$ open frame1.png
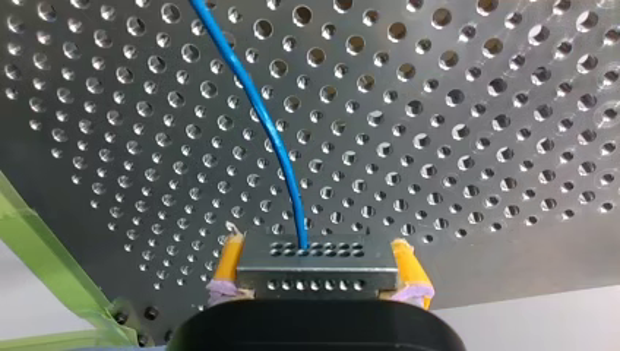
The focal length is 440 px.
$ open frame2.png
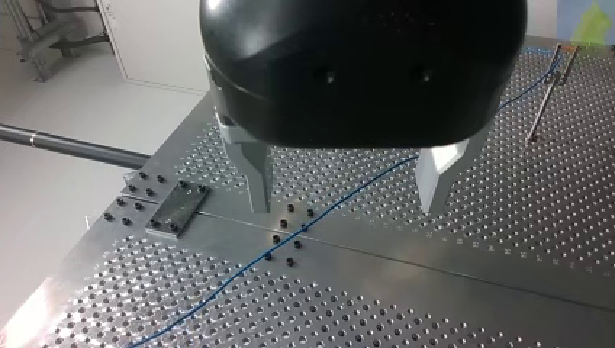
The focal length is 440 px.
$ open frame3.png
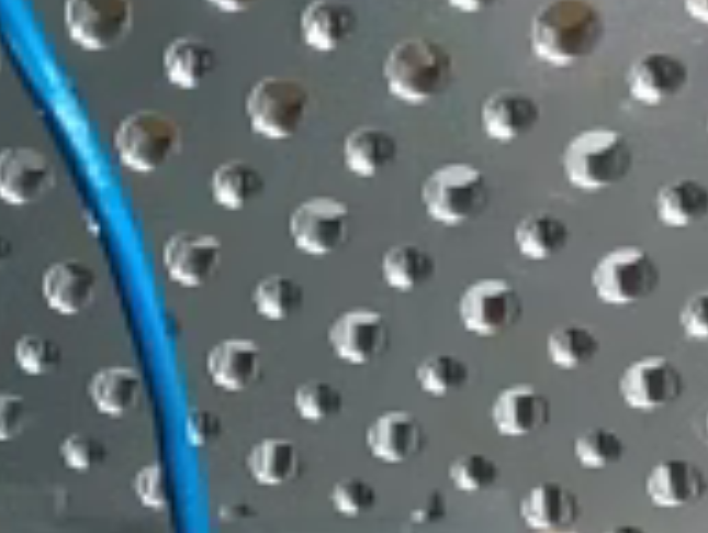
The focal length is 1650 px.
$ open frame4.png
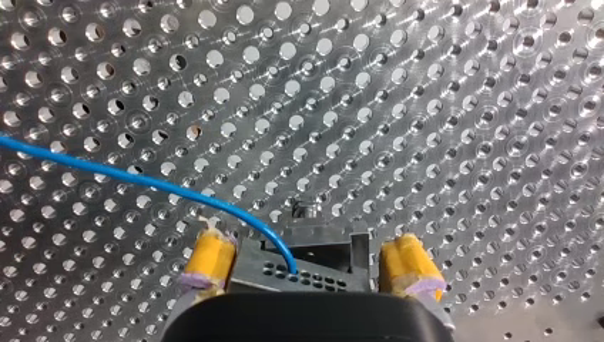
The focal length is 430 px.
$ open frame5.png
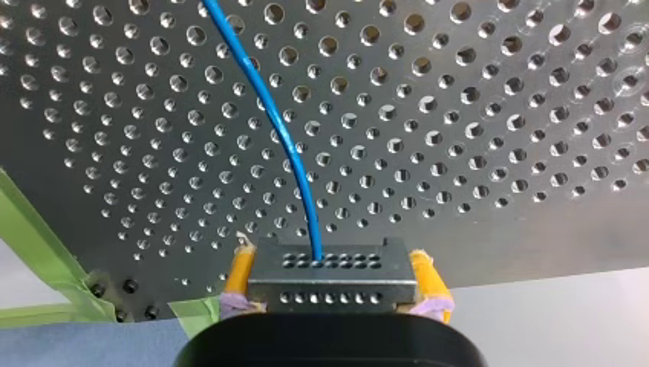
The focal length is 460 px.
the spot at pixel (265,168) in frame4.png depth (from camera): 26.1 cm
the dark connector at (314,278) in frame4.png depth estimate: 15.4 cm
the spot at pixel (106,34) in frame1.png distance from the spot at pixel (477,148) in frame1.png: 20.0 cm
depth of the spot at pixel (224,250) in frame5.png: 30.9 cm
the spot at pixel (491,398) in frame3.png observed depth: 25.7 cm
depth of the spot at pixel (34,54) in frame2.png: 201.2 cm
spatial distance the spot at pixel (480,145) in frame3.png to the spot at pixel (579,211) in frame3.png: 1.8 cm
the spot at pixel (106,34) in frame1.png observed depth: 22.1 cm
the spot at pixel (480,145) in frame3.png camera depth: 23.5 cm
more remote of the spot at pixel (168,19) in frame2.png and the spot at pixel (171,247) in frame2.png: the spot at pixel (168,19) in frame2.png
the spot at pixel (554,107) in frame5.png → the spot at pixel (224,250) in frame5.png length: 21.3 cm
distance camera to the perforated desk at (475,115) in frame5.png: 23.1 cm
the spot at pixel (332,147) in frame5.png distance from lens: 25.0 cm
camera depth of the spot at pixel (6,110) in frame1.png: 25.3 cm
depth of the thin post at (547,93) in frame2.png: 69.0 cm
